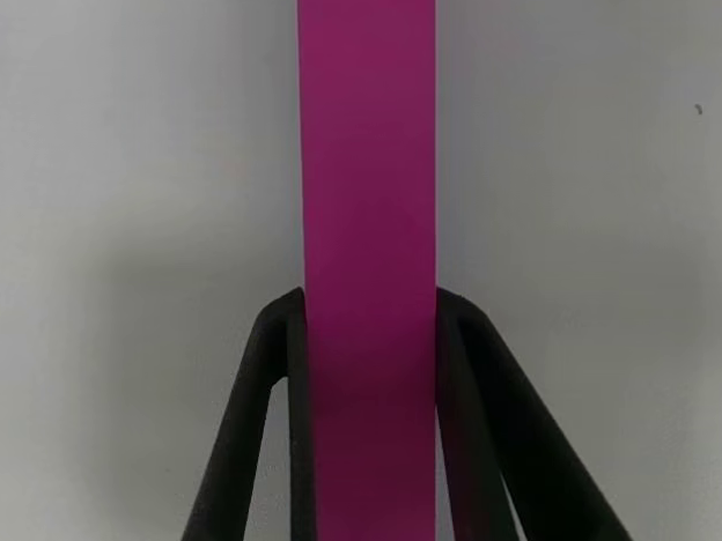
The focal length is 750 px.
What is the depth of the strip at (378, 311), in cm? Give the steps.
True size ≈ 1.9 cm
Edges: (307, 311), (436, 311)
Apparent size = 436 − 307 = 129 px
Distance = focal length × true size / apparent size = 750 × 1.9 / 129 = 11.0 cm
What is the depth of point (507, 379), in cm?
10.1
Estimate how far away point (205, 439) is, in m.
0.135
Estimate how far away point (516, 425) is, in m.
0.098
